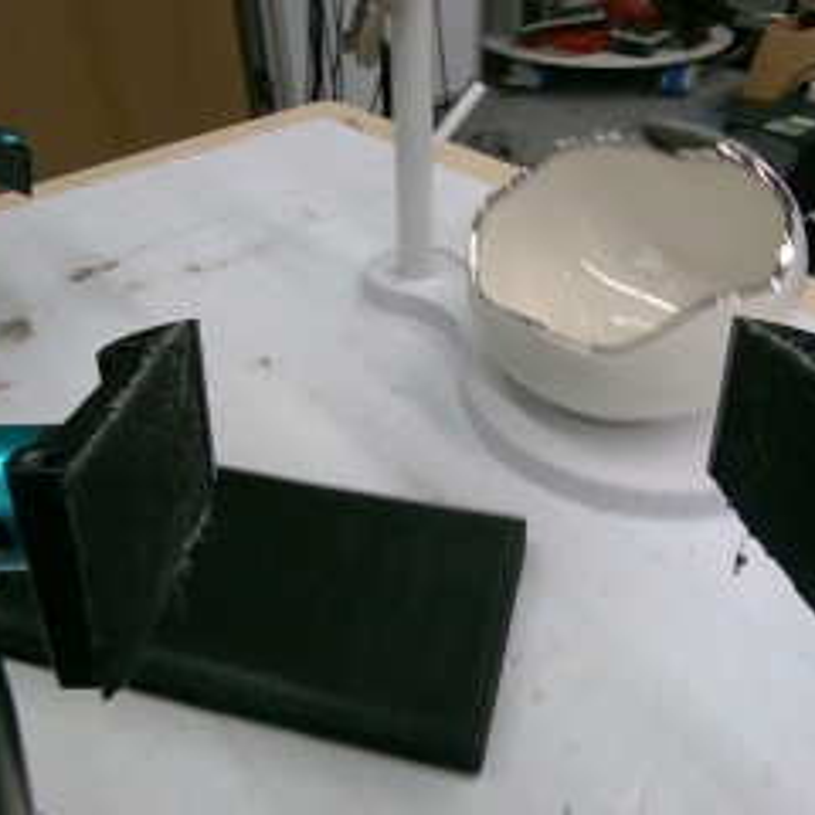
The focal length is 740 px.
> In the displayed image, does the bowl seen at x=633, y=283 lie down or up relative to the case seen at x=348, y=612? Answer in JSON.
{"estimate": "up"}
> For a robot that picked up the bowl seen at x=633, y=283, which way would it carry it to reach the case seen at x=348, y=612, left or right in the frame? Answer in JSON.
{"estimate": "left"}
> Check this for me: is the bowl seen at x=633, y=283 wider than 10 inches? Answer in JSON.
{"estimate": false}
